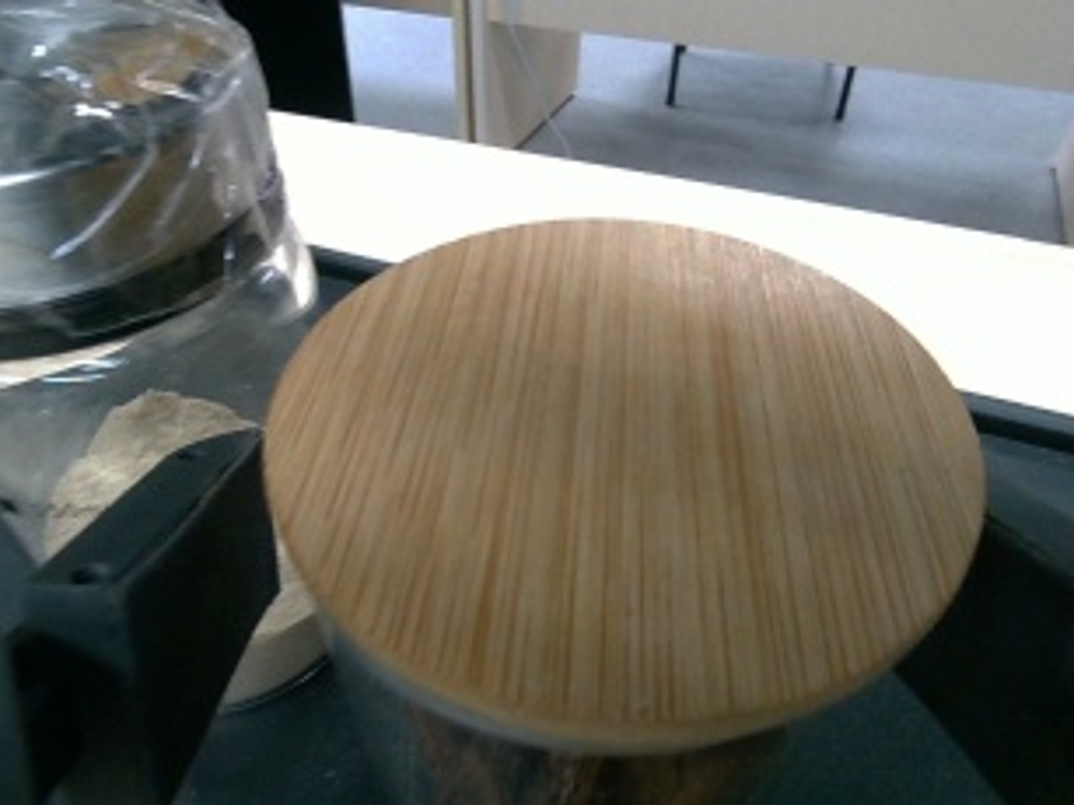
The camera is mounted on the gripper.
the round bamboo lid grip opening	6 cm
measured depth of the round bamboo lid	6 cm
